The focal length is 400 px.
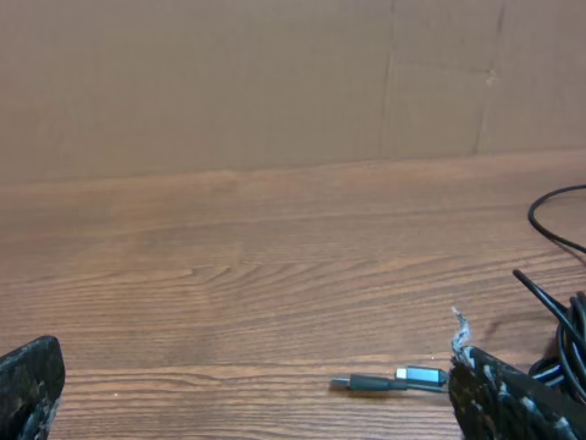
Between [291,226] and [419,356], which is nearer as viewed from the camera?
[419,356]

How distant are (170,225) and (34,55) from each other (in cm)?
30.1

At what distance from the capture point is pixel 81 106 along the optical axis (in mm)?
541

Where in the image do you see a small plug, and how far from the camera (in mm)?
[397, 383], 276 mm

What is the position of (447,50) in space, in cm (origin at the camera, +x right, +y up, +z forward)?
(20.4, 22.5, 54.1)

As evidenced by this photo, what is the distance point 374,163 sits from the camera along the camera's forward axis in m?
0.60

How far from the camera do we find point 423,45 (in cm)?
53.4

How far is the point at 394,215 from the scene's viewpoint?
18.51 inches

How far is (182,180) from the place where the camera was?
0.58 metres

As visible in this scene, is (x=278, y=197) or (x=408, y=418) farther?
(x=278, y=197)

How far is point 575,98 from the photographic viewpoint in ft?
1.93

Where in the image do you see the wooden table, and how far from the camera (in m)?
(213,264), 0.403 m

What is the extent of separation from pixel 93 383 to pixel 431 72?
1.766 feet

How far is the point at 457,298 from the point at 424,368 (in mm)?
86

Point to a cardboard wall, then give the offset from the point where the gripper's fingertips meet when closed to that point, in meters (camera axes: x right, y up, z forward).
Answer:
[236,84], offset (-0.070, 0.218, 0.444)

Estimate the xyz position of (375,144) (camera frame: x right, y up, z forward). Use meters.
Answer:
(0.121, 0.111, 0.599)

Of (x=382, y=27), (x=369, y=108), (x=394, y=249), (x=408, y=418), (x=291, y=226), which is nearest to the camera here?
(x=408, y=418)

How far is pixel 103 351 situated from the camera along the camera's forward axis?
30.9 centimetres

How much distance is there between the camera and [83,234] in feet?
1.52

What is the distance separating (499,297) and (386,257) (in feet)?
0.34
